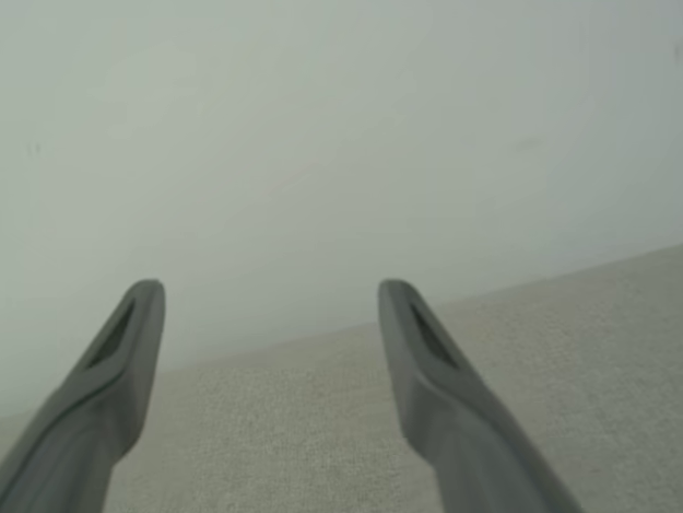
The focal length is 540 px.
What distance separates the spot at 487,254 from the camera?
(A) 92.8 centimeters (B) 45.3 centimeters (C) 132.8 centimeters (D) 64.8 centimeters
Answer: D
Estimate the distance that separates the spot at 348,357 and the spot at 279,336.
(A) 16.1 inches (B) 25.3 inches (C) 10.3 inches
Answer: C
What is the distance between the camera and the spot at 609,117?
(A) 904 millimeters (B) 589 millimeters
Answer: B
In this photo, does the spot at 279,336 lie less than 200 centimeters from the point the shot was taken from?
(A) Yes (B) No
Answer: A
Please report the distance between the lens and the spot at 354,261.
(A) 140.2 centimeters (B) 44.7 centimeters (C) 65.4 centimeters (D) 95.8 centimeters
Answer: C
